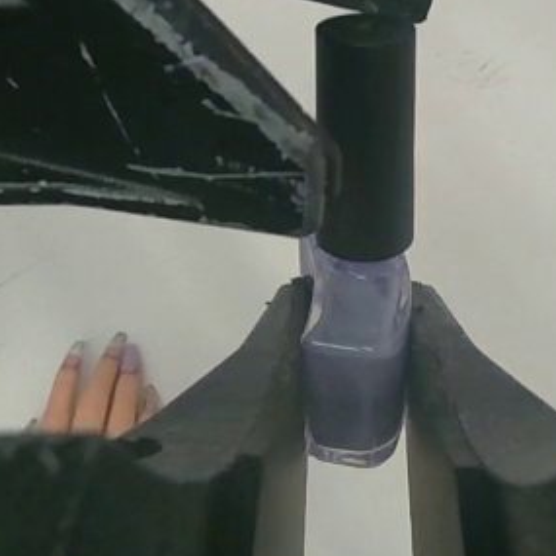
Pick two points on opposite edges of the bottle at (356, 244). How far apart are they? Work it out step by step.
Physical size ~ 7.1 cm
Edges: (351, 465), (362, 16)
Size in pixels = sqrt((362 - 351)**2 + (465 - 16)**2) = 449 px
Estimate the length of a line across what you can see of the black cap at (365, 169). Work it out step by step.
Physical size ~ 3.6 cm
Edges: (365, 16), (365, 260)
Size in pixels = 260 - 16 = 244 px
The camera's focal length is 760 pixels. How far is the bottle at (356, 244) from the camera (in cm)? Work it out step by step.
Distance = focal length * physical size / size in pixels = 760 * 7.1 / 449 = 12.0 cm
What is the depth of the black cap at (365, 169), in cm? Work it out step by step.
Distance = focal length * physical size / size in pixels = 760 * 3.6 / 244 = 11.2 cm
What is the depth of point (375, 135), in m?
0.110
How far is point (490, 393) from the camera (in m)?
0.092
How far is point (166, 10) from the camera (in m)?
0.074
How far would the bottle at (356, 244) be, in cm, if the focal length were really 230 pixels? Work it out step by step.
Distance = focal length * physical size / size in pixels = 230 * 7.1 / 449 = 3.6 cm
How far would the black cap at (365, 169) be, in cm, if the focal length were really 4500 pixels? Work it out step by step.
Distance = focal length * physical size / size in pixels = 4500 * 3.6 / 244 = 66.4 cm
